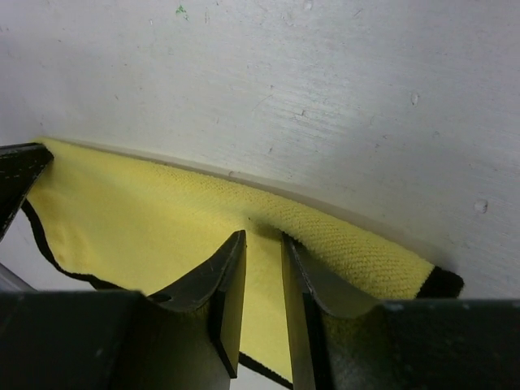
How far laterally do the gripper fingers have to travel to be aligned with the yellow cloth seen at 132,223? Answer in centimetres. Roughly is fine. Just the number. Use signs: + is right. -9
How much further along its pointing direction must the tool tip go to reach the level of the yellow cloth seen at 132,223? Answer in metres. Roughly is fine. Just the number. 0.04
